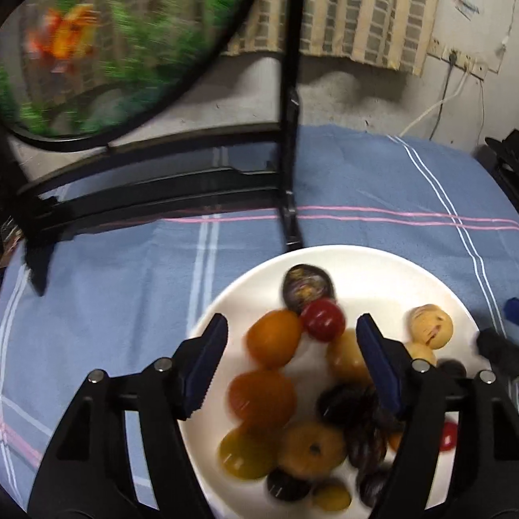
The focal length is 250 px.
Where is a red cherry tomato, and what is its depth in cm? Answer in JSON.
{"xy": [323, 317], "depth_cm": 16.4}
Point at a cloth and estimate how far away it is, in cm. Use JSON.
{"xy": [125, 294], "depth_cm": 19.8}
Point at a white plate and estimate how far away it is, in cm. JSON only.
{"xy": [374, 282], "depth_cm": 20.8}
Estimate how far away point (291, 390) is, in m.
0.139
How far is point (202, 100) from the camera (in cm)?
69.6
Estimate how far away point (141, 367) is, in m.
0.161
